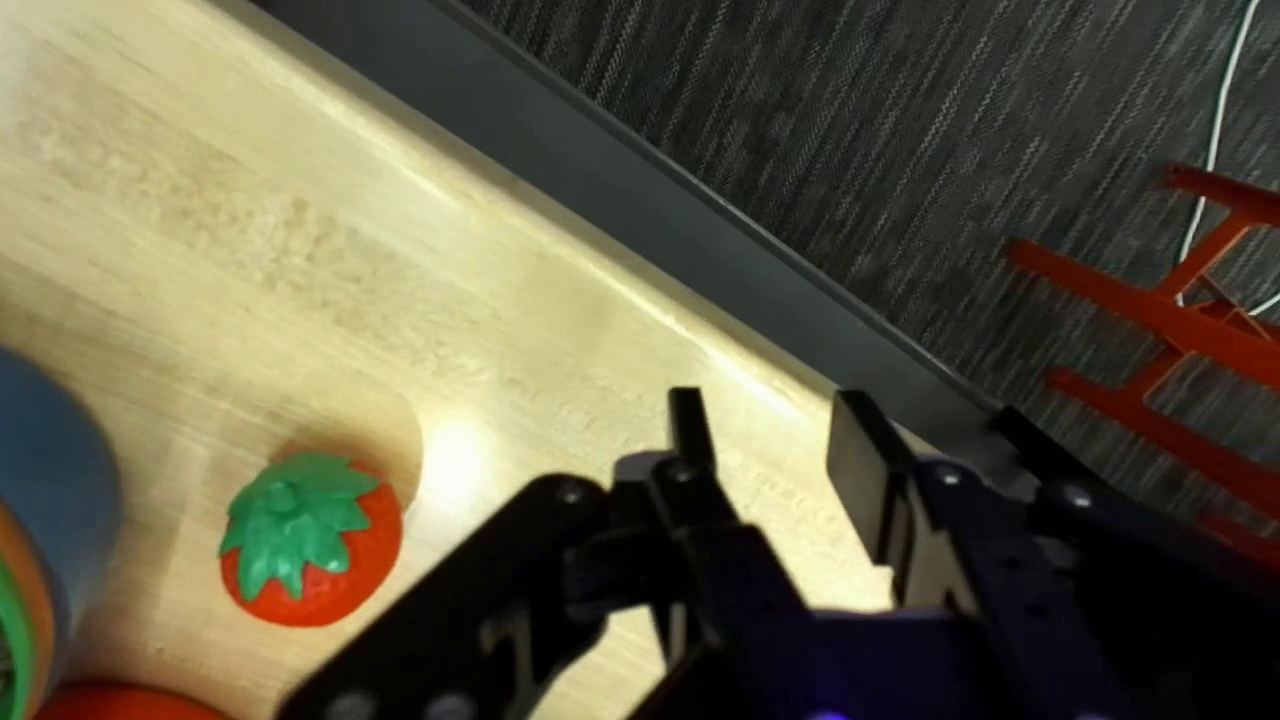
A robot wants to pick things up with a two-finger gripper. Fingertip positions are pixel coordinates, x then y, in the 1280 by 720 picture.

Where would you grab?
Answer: [[190, 423], [444, 589]]

